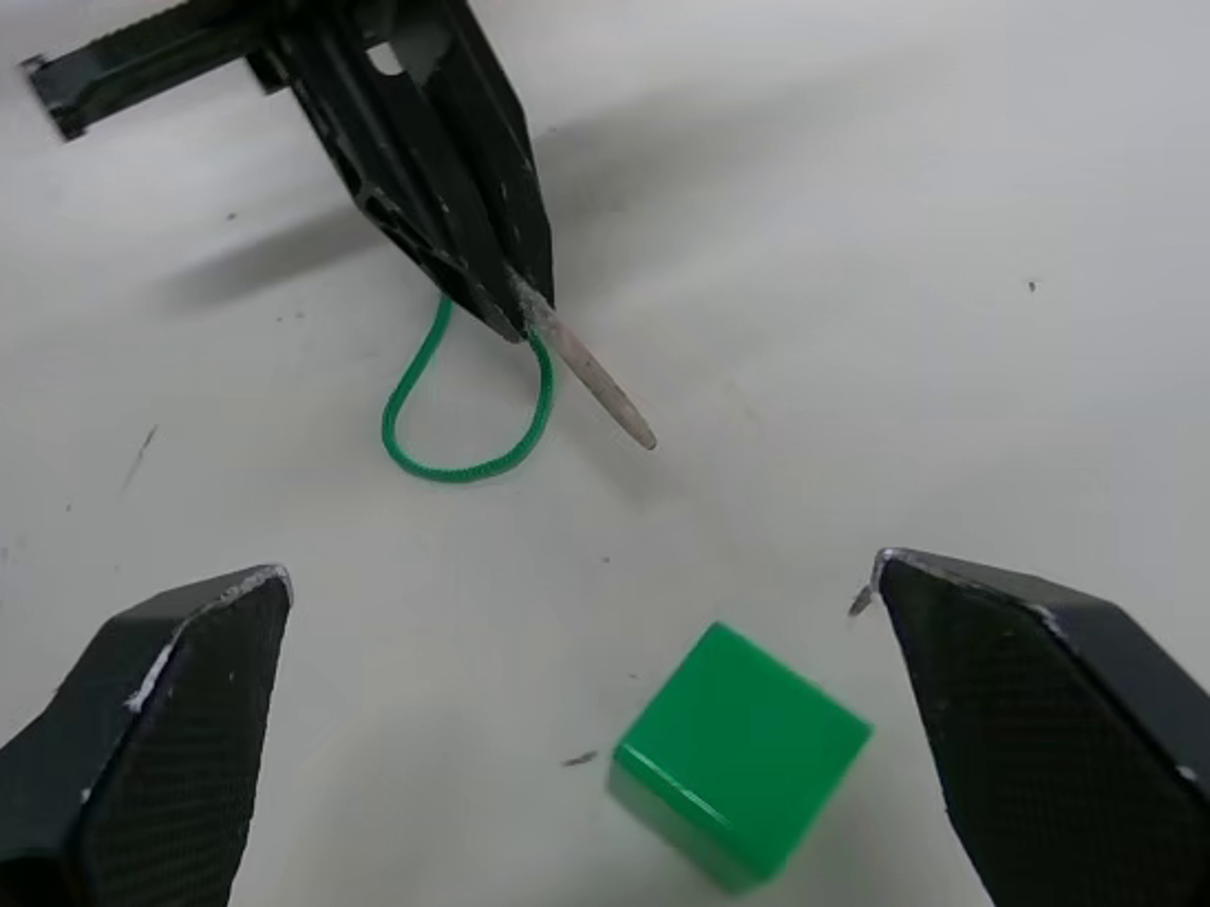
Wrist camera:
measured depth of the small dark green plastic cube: 118 mm
